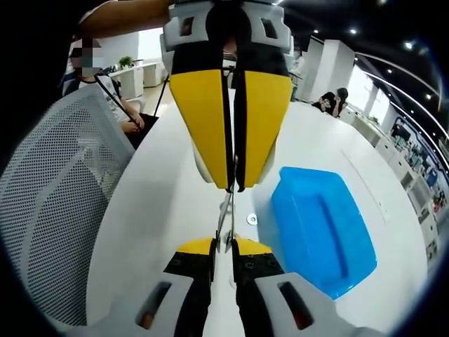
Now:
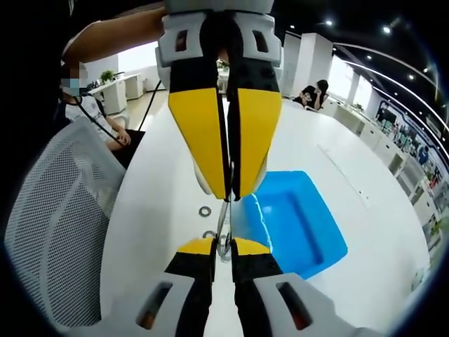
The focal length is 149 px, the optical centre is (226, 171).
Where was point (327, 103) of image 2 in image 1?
[345, 112]
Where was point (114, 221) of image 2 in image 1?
[112, 205]
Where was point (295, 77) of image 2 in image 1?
[315, 82]
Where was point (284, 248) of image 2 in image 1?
[311, 258]
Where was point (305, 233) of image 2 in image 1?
[333, 242]
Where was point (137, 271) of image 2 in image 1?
[133, 272]
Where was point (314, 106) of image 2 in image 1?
[333, 113]
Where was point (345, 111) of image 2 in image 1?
[362, 123]
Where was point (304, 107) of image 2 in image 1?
[323, 113]
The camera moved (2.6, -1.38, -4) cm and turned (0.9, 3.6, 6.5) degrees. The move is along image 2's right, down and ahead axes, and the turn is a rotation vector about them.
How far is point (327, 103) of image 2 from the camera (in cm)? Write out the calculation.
In image 1: (345, 112)
Lens distortion: too large to triangulate
Depth by eye ≈ 233.8 cm
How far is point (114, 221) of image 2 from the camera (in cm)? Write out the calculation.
In image 1: (112, 205)
Lens distortion: too large to triangulate
Depth by eye ≈ 18.3 cm
